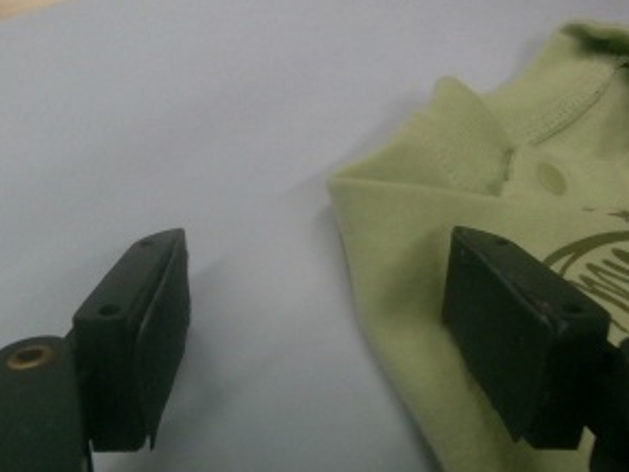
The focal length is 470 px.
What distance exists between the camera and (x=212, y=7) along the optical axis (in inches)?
6.58

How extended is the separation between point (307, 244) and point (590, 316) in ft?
0.223

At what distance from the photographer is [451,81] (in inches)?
4.86

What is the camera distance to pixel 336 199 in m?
0.095

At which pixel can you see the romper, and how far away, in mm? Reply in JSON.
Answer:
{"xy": [464, 220], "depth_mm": 99}

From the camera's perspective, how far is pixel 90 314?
0.062 m

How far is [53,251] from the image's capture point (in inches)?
4.35

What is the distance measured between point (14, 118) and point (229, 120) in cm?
6.3

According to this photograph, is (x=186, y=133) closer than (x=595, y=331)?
No

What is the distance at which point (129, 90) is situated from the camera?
141 millimetres

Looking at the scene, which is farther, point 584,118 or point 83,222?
point 584,118

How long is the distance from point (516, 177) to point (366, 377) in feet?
0.186

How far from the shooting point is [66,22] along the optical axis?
15.4cm

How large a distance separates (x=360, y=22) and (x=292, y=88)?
0.044 m

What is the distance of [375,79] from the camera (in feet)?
0.515

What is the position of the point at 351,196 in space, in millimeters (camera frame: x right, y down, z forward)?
(7, -8, 94)

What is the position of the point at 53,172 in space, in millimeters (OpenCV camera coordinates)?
(-71, -17, 122)

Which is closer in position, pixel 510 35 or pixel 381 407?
pixel 381 407
